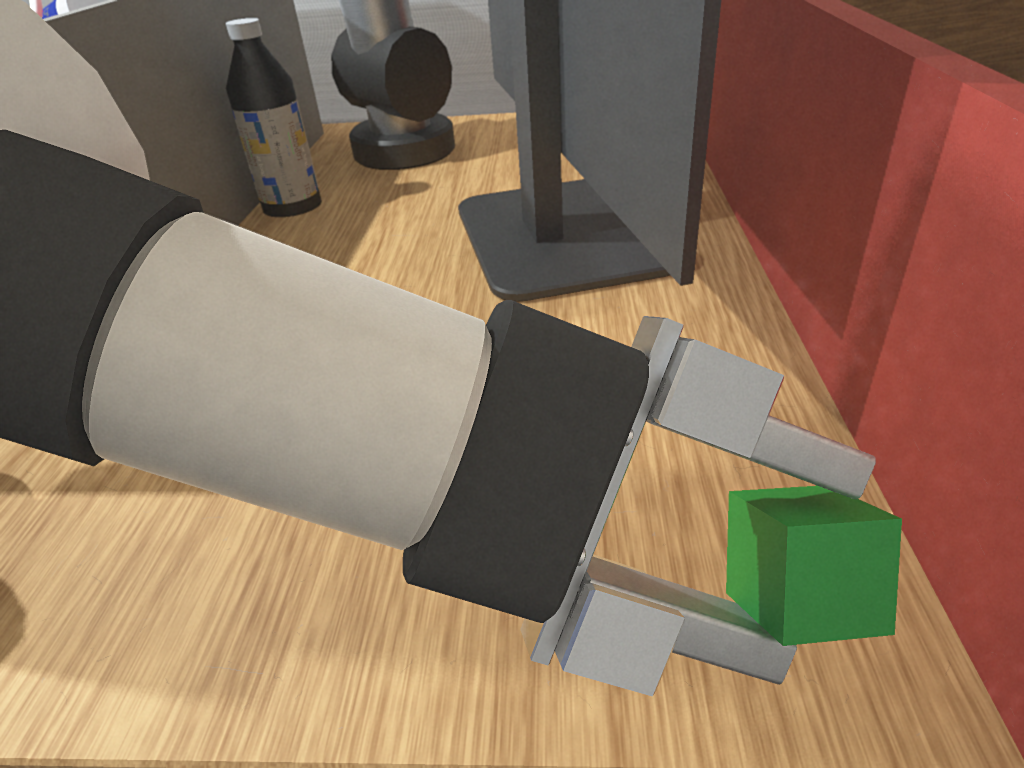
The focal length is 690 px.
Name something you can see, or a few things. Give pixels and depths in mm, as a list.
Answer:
- bottle (270, 125): 679 mm
- block (813, 564): 187 mm

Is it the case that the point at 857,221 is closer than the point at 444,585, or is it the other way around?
the point at 444,585

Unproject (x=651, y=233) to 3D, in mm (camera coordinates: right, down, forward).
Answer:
(84, -91, 414)

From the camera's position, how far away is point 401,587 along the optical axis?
33.9 cm

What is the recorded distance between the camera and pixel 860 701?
27.8 cm

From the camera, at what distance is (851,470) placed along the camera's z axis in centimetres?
19.1

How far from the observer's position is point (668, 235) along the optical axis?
0.39 meters

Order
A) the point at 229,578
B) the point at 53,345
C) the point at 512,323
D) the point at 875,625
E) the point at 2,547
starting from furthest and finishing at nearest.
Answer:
the point at 2,547, the point at 229,578, the point at 875,625, the point at 512,323, the point at 53,345

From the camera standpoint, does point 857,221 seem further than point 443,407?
Yes

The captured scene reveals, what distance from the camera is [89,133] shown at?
16.8cm

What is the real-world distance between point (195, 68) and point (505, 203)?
31.8 cm

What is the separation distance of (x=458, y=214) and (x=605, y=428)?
57.2cm

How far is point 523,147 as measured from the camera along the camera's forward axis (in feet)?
1.96

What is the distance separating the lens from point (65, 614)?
340mm

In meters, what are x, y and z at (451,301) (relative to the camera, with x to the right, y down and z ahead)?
(-0.050, -0.068, 0.564)

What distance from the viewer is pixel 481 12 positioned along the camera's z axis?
1.06m

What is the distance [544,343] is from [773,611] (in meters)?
0.10

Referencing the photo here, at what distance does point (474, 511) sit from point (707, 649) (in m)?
0.08
